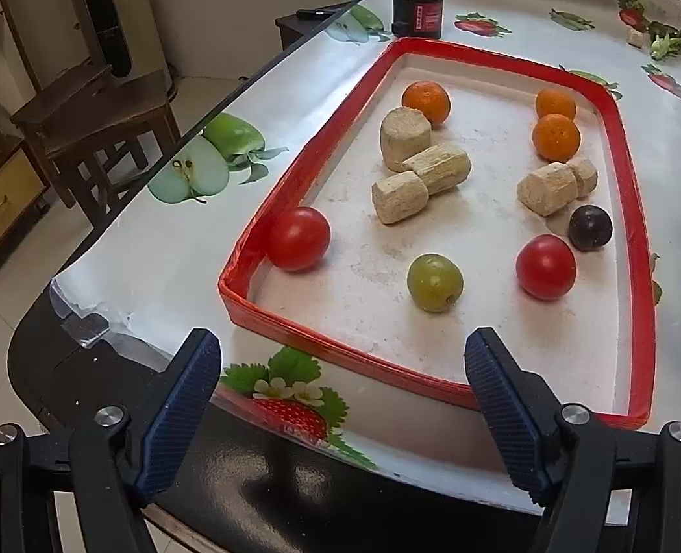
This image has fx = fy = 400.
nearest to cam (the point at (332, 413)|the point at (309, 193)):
the point at (332, 413)
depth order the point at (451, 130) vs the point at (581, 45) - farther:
the point at (581, 45)
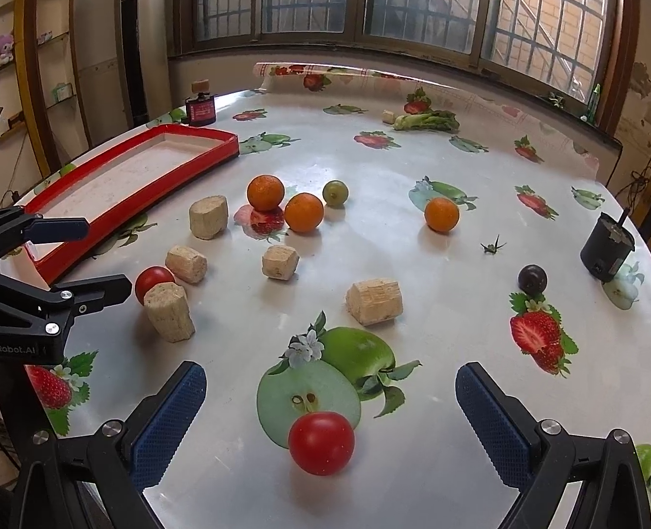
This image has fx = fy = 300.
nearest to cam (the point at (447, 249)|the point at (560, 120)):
the point at (447, 249)
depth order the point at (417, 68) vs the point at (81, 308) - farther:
the point at (417, 68)
